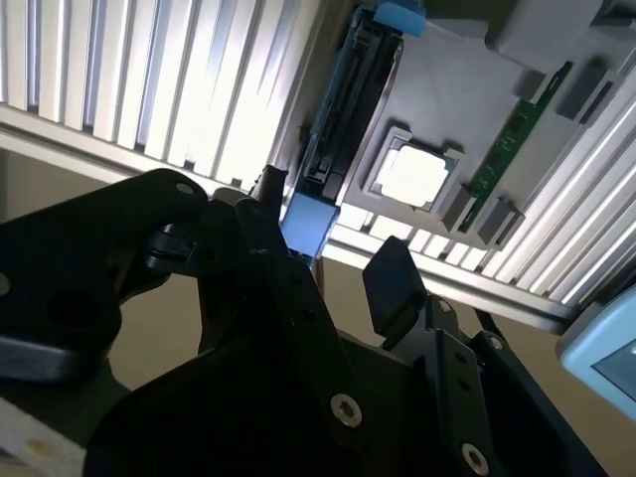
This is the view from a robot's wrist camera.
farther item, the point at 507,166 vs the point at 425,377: point at 507,166
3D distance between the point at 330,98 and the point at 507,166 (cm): 19
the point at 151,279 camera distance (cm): 10
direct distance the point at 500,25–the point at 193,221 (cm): 13
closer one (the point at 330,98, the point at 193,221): point at 193,221
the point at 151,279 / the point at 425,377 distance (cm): 7
